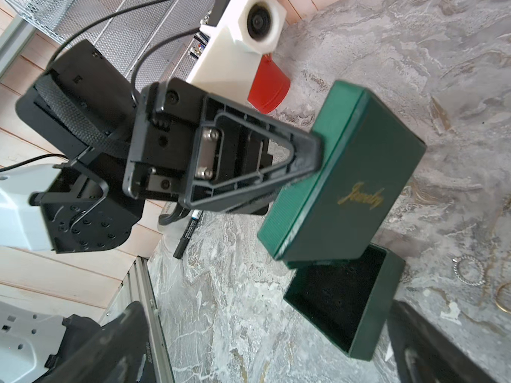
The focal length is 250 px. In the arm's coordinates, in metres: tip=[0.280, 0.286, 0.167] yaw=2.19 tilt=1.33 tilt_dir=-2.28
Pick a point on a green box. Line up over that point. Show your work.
Green box: at (341, 294)
Where the gripper would land: (425, 371)
Gap right in the picture ≈ -0.045 m
Gap up in the picture ≈ 0.056 m
Picture right, in the arm's axes = (cos(yaw), sin(yaw)) = (cos(2.19), sin(2.19)) = (-0.580, 0.814)
Picture up, in the arm's axes = (-sin(yaw), cos(yaw)) = (-0.814, -0.580)
Move = gap right × picture right + gap up × picture up = -0.045 × (-0.580, 0.814) + 0.056 × (-0.814, -0.580) = (-0.019, -0.069) m
Target = tip + move = (0.280, 0.286) + (-0.019, -0.069) = (0.261, 0.217) m
Length of the move = √((-0.019)² + (-0.069)²) = 0.072 m
Lined up already (within 0.02 m)? 0.072 ≥ 0.02, so no
